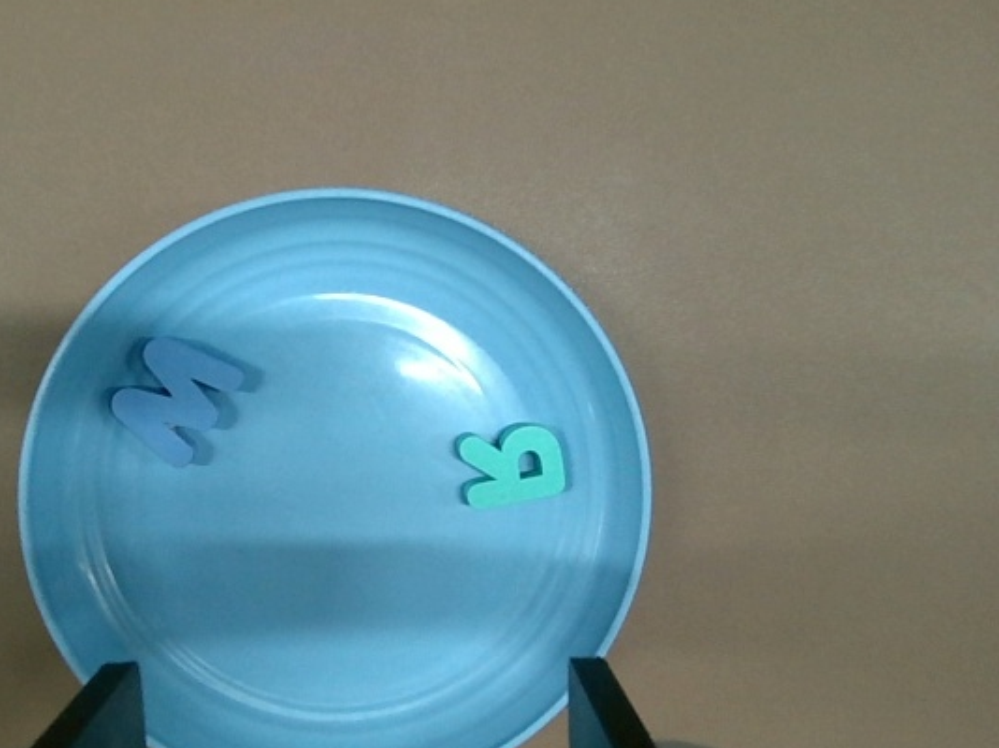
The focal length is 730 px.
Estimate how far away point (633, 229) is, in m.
0.249
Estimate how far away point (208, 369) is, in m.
0.231
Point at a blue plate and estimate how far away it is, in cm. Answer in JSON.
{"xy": [352, 627], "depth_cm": 25.1}
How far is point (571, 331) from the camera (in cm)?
23.0
